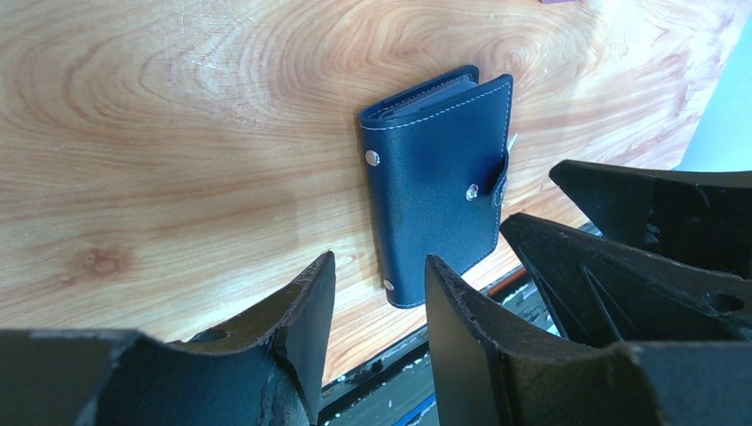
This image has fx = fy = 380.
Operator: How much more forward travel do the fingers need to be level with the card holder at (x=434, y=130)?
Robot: about 1.7 in
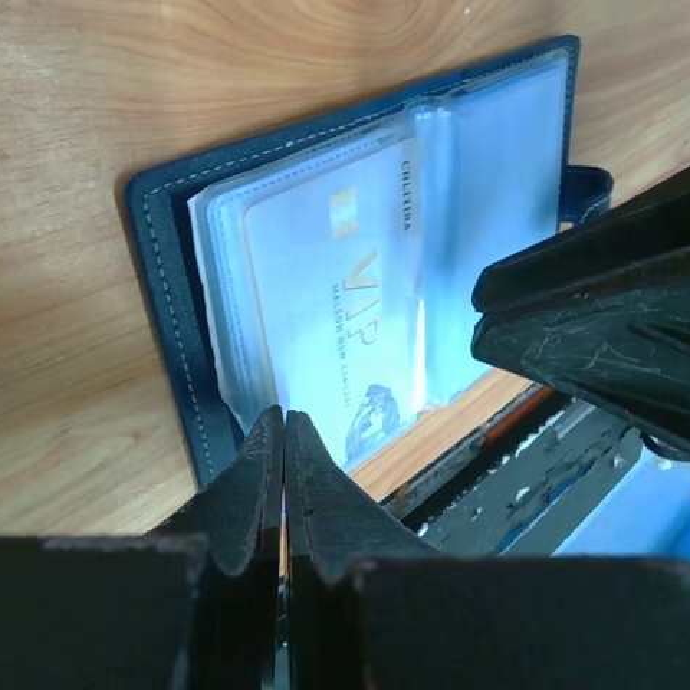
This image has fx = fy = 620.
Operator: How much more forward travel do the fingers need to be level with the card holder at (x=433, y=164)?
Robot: about 2.2 in
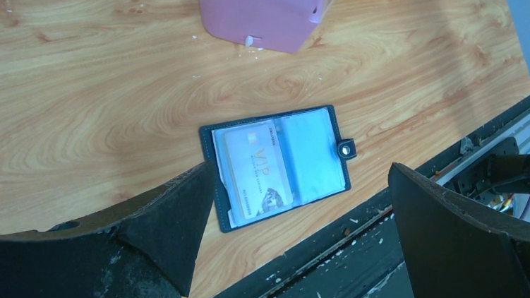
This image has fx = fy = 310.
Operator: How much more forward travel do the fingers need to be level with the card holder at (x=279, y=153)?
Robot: about 4.0 in
